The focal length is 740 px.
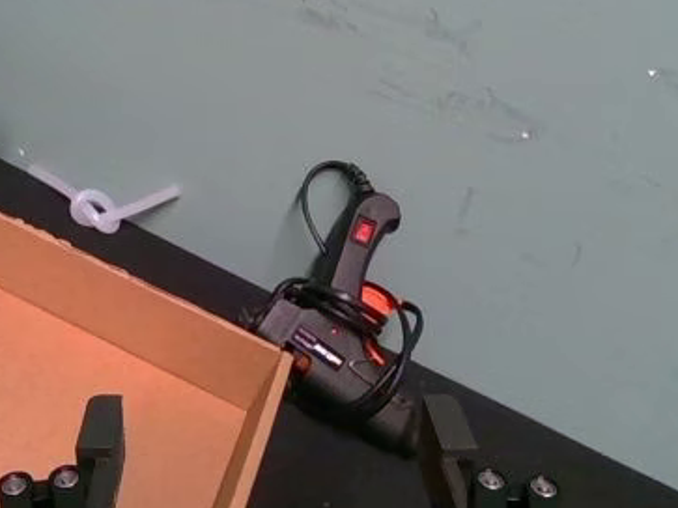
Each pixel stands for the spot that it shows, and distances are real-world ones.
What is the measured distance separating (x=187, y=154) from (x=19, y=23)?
126 mm

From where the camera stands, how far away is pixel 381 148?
1.292 feet

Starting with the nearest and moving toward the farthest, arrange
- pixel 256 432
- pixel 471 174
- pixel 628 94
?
pixel 256 432 < pixel 628 94 < pixel 471 174

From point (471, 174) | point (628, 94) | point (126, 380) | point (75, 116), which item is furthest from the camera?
point (75, 116)

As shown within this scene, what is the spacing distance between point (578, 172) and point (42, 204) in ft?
0.978

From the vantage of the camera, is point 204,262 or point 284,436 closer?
point 284,436

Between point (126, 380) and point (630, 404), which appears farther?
point (630, 404)

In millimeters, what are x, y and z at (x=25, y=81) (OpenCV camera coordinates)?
(-189, -104, 418)

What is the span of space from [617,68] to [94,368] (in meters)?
0.281

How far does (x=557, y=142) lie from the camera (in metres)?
0.376

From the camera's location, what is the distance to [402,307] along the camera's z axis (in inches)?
15.55

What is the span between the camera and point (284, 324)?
358 millimetres

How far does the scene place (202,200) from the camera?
1.404 feet

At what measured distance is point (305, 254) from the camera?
1.409ft

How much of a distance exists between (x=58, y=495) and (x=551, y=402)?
34.1 cm

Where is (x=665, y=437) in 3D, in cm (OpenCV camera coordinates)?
(17.7, 10.0, 43.5)

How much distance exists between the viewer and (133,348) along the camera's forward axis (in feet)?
1.139

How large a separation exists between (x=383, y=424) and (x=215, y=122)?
18.4 cm

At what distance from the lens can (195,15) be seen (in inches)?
14.99

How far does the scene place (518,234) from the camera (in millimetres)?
400

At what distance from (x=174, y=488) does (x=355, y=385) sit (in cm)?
10.1

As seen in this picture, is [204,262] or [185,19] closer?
[185,19]

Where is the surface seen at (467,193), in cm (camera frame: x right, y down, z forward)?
(6.6, -3.2, 39.5)
